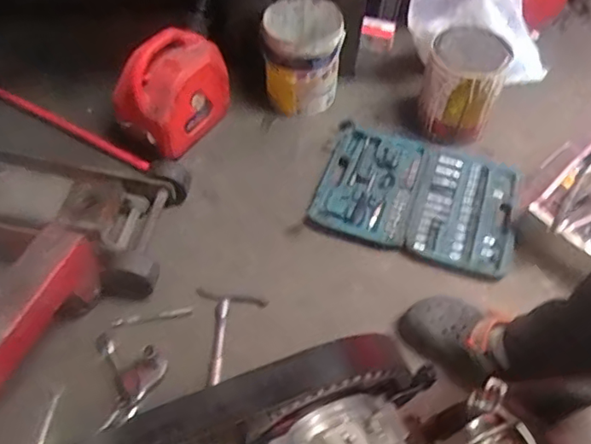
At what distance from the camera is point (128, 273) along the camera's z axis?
3.186 feet

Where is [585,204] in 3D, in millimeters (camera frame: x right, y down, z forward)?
(556, -34, 1109)

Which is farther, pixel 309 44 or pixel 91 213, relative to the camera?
pixel 309 44

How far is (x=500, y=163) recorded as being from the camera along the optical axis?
1252mm

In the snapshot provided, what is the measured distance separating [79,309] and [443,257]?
0.673 m

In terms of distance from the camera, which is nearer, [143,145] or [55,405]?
[55,405]

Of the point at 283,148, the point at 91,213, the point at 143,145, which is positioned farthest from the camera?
the point at 283,148

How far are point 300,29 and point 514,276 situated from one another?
2.360 feet

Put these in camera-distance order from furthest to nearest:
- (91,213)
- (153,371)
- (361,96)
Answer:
(361,96), (91,213), (153,371)

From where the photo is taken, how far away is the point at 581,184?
1.130 m

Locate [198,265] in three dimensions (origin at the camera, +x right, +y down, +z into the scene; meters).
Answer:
(-0.176, 0.080, 1.043)

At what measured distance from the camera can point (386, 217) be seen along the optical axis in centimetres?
114.9

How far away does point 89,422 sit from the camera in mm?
964

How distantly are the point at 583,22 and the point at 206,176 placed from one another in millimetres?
1159

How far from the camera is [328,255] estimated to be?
109.8cm

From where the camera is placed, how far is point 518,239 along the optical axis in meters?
1.123

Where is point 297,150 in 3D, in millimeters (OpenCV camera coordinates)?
(4, -160, 1291)

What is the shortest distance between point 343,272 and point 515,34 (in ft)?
2.584

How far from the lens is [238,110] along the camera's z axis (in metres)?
1.313

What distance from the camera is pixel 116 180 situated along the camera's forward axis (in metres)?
1.090

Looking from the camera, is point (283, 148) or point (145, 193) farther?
point (283, 148)

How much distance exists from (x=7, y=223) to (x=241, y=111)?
55.1 centimetres

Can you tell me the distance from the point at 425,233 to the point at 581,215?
290mm
